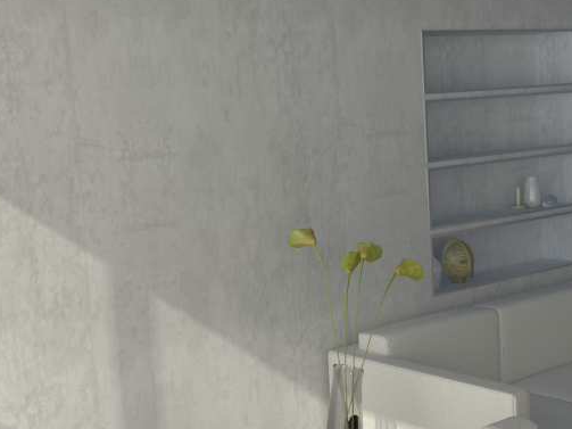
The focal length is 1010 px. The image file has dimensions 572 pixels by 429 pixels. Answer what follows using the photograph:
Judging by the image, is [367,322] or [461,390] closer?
[461,390]

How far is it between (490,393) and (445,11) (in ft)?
5.04

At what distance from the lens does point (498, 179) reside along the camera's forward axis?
434 cm

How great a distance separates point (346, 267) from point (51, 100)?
3.38 ft

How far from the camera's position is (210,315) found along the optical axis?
126 inches

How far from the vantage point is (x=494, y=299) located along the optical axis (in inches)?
152

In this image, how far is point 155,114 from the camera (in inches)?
119

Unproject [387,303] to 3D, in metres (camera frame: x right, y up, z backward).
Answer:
(0.37, -0.32, -3.67)

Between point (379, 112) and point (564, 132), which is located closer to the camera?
point (379, 112)

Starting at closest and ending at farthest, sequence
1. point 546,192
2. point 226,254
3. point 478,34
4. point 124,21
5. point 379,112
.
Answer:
point 124,21 → point 226,254 → point 379,112 → point 478,34 → point 546,192

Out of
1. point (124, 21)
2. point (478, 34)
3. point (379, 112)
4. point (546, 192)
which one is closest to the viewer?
point (124, 21)

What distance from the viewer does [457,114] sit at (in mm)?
4168

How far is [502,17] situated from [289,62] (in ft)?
3.54

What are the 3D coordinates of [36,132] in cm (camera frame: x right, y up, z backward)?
(-70, 23, -280)

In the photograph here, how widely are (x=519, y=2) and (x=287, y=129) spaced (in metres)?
1.27

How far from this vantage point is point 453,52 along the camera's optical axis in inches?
163

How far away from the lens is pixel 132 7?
117 inches

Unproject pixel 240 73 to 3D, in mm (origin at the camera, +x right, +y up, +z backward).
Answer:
(-146, 450, -3221)

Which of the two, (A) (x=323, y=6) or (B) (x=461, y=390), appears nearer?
(B) (x=461, y=390)

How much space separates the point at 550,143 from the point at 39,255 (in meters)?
2.50

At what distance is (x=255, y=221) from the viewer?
3.29 m

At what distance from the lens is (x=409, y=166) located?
371 centimetres

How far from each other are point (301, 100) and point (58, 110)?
0.89 metres
